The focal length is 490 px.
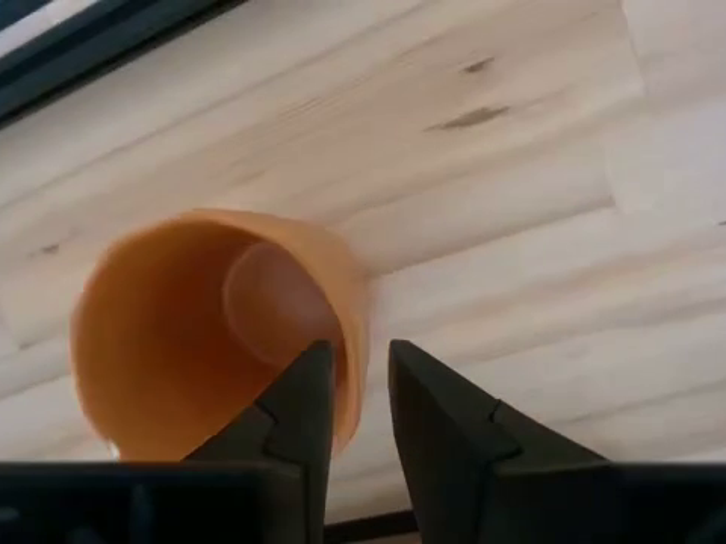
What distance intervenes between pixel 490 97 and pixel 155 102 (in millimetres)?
153

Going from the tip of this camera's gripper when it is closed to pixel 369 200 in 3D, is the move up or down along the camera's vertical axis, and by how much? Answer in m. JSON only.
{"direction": "up", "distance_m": 0.051}

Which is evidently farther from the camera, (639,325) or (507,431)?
(639,325)

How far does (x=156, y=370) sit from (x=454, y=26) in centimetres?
17.9

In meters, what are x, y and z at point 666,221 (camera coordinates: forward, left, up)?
(0.205, -0.120, 0.020)

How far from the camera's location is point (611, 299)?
8.36 inches

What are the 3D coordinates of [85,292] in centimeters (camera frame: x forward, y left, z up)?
(13.6, 8.1, -0.6)

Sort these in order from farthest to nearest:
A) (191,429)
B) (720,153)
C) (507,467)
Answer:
(720,153) → (191,429) → (507,467)

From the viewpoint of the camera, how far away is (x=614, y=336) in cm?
21.4

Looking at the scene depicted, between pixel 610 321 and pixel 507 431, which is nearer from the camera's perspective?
pixel 507 431

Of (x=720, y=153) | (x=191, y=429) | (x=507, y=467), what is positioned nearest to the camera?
(x=507, y=467)

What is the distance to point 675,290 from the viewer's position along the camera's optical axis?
209 millimetres

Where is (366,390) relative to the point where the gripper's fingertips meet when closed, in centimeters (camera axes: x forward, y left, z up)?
(12.5, 0.0, -3.7)

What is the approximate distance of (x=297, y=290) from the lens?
22.7 centimetres

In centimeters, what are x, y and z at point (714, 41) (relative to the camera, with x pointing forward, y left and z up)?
(19.4, -13.1, 8.6)

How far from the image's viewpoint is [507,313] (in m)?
0.219

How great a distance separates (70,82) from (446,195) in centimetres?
18.7

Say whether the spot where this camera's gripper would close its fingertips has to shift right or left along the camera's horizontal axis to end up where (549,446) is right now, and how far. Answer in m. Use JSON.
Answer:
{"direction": "right", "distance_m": 0.023}

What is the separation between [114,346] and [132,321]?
0.011m

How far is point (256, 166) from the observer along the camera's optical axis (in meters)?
0.225

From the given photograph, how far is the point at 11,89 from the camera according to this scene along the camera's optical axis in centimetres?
21.9

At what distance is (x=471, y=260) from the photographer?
21.8 cm

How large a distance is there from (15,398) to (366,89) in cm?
26.1

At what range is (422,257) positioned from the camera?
0.221 meters

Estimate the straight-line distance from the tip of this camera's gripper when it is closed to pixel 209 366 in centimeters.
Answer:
11.5

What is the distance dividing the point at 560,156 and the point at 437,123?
51 mm

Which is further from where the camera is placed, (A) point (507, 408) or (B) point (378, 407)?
(B) point (378, 407)
